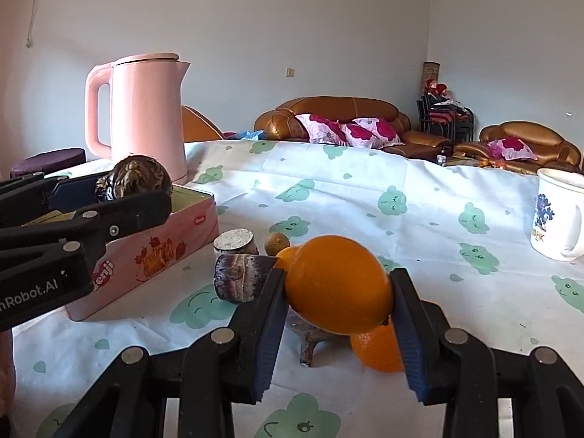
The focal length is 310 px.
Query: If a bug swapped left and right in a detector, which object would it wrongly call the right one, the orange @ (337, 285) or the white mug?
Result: the orange
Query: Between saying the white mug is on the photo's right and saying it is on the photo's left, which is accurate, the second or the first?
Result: the first
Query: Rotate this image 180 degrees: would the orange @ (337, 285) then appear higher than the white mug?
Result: yes
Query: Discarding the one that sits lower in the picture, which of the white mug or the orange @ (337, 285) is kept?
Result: the white mug
